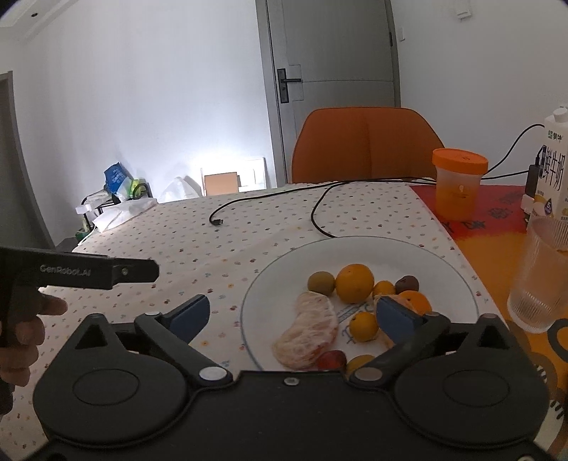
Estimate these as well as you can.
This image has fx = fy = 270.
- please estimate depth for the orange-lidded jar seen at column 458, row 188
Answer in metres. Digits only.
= 0.355
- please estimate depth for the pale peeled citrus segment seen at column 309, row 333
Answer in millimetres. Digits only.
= 201
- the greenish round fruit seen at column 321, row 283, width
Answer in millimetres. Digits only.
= 28
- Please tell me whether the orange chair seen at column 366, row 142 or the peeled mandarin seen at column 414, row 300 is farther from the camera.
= orange chair
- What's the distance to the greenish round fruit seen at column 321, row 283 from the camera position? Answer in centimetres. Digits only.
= 25.7
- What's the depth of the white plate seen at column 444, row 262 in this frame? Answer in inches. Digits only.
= 9.2
